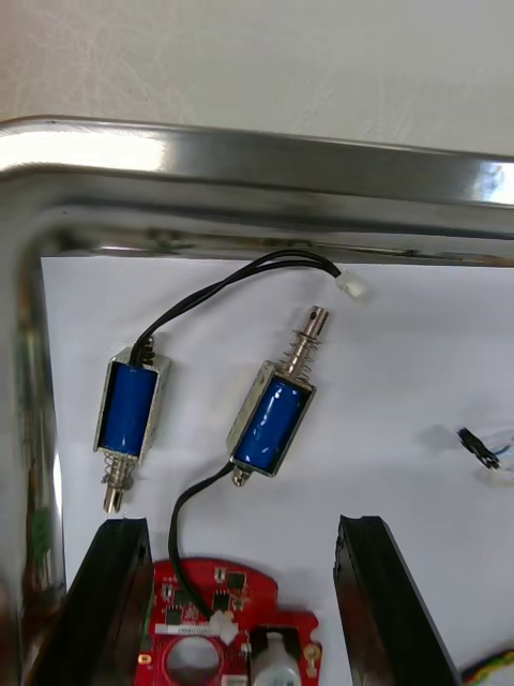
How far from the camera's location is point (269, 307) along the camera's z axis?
130 mm

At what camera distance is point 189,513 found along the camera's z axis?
5.58 inches

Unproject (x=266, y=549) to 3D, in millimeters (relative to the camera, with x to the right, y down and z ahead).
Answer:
(7, 76, 147)

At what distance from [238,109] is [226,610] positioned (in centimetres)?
16.3

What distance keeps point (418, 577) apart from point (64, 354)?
0.487 feet

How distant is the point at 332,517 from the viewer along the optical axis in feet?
0.48

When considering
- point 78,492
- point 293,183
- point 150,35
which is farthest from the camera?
point 78,492

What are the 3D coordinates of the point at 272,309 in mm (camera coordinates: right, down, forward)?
(8, -7, 131)

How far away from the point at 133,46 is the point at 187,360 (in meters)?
0.09

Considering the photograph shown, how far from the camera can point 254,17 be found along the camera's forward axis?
0.12 m

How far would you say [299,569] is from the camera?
0.15 m

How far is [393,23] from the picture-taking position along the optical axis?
12.0 cm

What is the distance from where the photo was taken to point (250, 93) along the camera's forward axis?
121mm

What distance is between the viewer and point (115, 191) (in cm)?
10.0

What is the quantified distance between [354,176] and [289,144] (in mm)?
17

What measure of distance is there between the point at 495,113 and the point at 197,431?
0.444 ft

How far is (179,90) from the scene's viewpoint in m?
0.12

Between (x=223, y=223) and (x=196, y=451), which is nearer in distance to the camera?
(x=223, y=223)

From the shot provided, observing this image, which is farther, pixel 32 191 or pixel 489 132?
pixel 489 132

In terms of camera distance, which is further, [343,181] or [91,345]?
[91,345]

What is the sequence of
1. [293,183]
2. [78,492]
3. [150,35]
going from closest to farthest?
[293,183] < [150,35] < [78,492]

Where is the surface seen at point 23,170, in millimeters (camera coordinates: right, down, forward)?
(-49, -36, 92)

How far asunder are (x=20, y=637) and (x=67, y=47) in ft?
0.58
